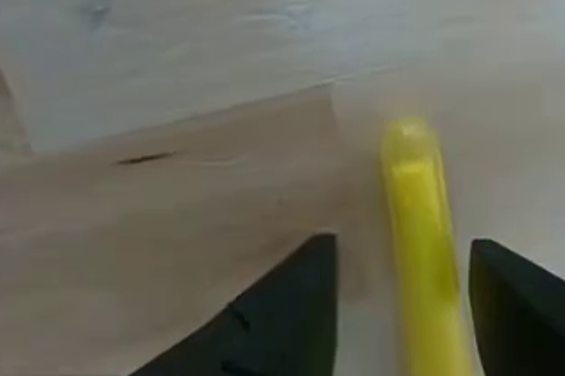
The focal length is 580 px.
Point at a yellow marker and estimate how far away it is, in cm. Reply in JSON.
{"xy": [438, 360], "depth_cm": 11.1}
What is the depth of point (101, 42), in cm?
8.5
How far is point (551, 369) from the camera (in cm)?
7.3
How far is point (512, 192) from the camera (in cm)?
11.2
